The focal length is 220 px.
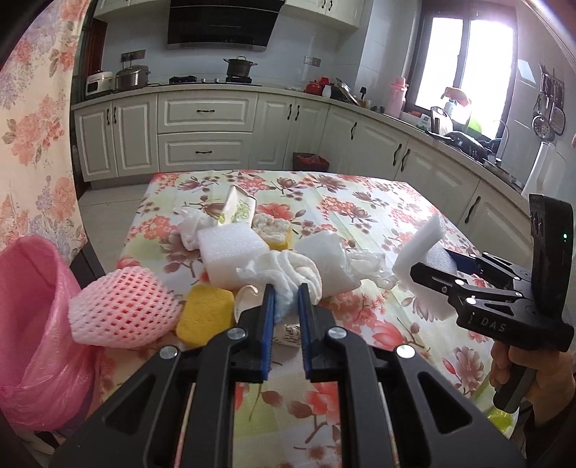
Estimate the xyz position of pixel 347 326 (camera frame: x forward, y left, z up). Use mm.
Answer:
(245, -74, -107)

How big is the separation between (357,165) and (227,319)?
4.521 feet

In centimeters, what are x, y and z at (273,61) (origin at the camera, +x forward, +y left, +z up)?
(159.4, 12.3, 164.0)

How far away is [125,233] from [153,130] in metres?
0.784

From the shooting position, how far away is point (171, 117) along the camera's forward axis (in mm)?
1267

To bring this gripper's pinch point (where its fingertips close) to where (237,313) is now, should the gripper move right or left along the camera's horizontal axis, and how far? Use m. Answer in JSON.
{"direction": "left", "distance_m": 0.049}

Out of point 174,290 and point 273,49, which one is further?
point 273,49

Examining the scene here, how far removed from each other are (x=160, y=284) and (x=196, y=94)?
154.9cm

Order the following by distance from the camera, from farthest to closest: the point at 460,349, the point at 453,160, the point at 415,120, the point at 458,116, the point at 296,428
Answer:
the point at 415,120 → the point at 458,116 → the point at 453,160 → the point at 460,349 → the point at 296,428

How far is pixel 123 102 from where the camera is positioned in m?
1.038

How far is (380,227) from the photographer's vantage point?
43.2cm

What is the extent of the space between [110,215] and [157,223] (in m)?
1.317

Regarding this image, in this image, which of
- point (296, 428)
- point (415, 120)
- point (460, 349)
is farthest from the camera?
point (415, 120)

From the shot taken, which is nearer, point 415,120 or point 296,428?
point 296,428

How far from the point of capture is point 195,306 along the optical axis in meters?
0.198

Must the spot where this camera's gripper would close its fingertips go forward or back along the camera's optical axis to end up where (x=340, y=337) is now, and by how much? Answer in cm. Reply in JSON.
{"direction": "back", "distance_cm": 5.7}

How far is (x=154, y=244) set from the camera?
11.31 inches

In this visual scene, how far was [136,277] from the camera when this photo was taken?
18.3 cm

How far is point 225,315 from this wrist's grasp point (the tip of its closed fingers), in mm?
100

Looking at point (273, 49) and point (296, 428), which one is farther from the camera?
point (273, 49)

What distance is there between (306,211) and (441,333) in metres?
0.321

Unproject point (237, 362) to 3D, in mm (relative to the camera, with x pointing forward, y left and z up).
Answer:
(67, 17, -44)

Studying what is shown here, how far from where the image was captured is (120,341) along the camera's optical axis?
135 mm

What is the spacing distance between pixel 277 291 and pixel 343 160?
155.9 cm

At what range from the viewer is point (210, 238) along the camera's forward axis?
0.758 feet

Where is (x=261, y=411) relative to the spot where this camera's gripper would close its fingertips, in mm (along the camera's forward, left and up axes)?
(26, 23, -125)

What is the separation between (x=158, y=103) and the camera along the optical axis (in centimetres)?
116.5
